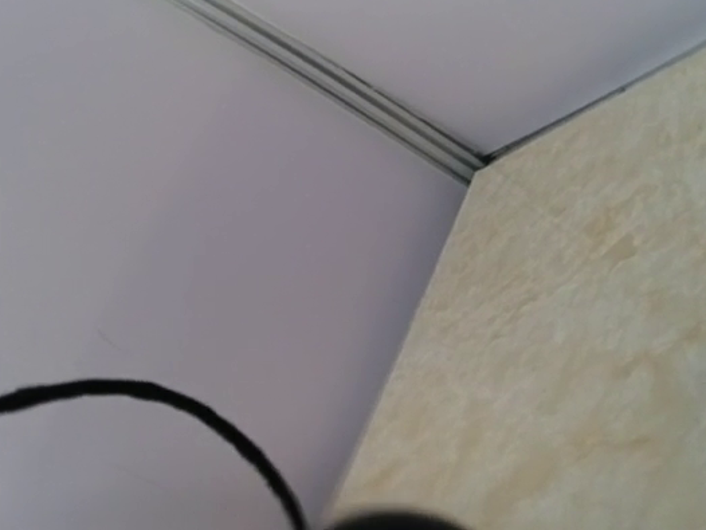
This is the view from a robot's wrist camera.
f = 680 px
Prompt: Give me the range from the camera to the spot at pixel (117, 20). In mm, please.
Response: 784mm

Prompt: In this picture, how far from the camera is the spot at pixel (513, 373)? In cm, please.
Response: 55.2cm

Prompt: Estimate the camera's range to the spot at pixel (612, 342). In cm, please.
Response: 45.8cm

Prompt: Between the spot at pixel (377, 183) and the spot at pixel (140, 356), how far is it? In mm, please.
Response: 368mm

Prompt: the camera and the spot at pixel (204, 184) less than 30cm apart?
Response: no

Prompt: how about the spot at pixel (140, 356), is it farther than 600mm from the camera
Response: yes

